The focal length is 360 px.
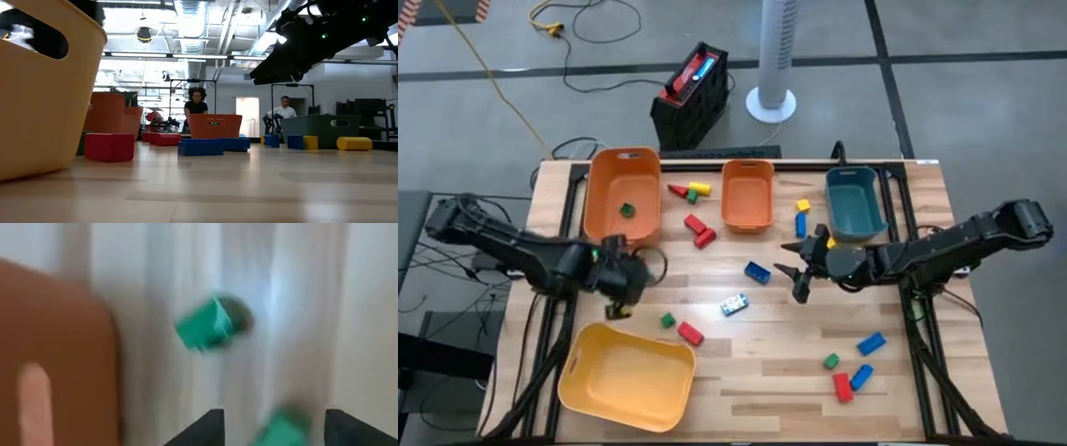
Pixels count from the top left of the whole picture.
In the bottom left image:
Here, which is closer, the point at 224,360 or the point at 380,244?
the point at 380,244

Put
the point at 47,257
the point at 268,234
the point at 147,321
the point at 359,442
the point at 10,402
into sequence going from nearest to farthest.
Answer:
the point at 359,442 < the point at 10,402 < the point at 268,234 < the point at 147,321 < the point at 47,257

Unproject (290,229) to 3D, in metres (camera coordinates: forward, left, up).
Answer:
(0.218, -0.056, 0.064)

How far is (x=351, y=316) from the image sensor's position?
207 millimetres

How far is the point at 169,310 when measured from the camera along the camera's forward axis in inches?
9.85

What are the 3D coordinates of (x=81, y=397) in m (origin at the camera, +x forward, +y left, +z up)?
(0.215, 0.068, -0.038)

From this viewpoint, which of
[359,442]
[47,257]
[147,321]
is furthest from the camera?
[47,257]

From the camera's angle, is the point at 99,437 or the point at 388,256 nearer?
the point at 388,256

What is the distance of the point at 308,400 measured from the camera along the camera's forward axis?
0.218 m

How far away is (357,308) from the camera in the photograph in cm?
20.5

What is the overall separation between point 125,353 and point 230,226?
115 mm

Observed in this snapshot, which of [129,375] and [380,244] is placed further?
[129,375]

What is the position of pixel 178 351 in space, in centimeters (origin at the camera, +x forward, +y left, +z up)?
(25.0, 1.4, -1.2)

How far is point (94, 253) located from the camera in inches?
10.61

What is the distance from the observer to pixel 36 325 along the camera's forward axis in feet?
0.608

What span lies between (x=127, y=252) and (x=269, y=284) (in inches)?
4.04

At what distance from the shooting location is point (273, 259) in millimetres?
223

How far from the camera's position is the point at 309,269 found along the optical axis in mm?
215

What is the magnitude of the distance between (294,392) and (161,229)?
5.50 inches

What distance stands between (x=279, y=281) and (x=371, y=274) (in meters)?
0.054

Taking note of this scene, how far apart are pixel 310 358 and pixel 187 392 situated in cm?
8.8

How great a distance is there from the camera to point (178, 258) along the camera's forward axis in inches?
9.68

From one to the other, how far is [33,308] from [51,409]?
0.168 ft
